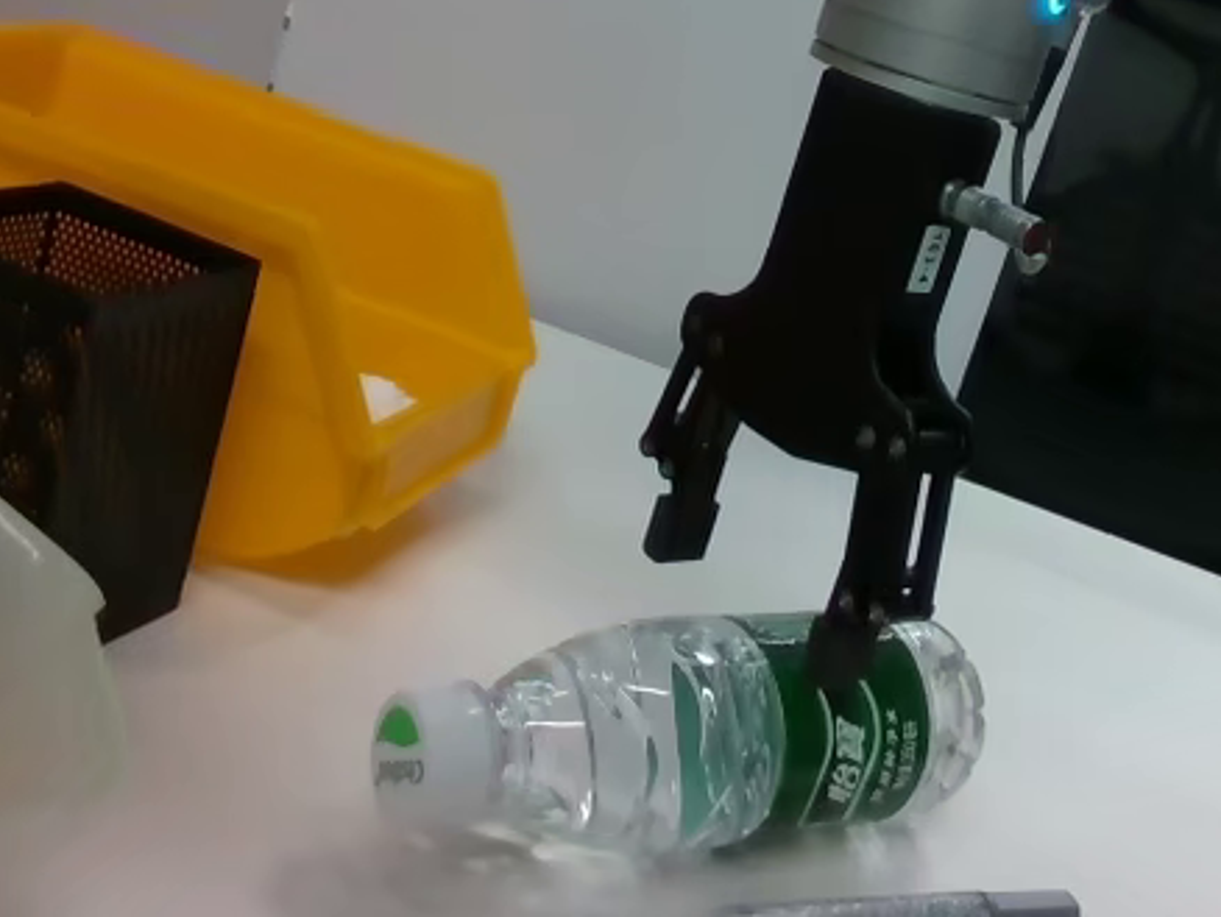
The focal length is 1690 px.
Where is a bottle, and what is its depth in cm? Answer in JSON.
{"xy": [650, 737], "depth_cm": 41.9}
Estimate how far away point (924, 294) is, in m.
0.41
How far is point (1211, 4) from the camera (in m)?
2.26
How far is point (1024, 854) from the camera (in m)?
0.51
